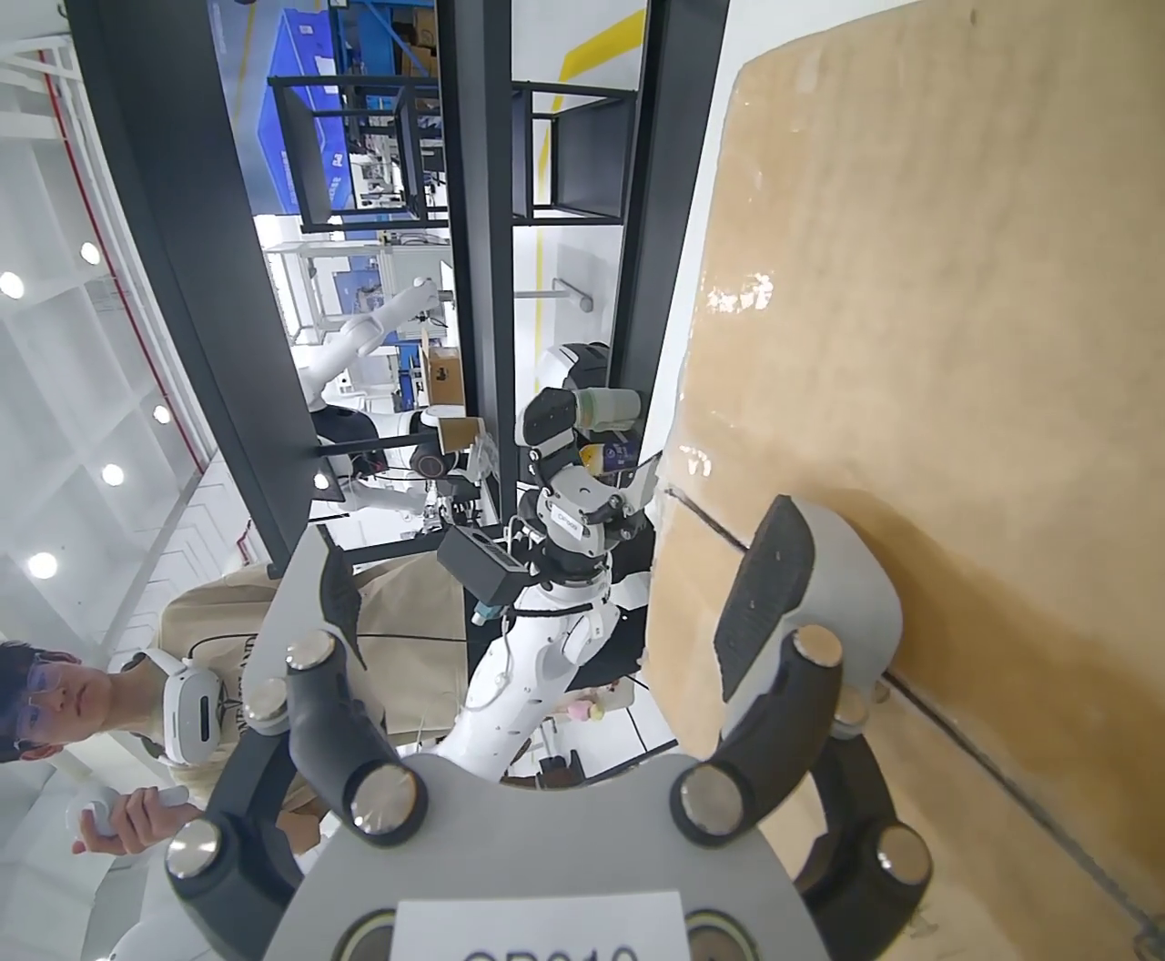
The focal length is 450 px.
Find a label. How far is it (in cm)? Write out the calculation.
Position in the image: (608, 925)
Opposite edges: (395, 925), (684, 925)
Apparent size = 684 - 395 = 289 px
True size ≈ 3.2 cm
Depth = focal length * true size / apparent size = 450 * 3.2 / 289 = 5.0 cm
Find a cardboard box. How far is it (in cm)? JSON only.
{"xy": [936, 241], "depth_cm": 7.4}
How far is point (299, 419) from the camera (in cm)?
73.2
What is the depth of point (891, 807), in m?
0.072
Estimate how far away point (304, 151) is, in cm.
112.1
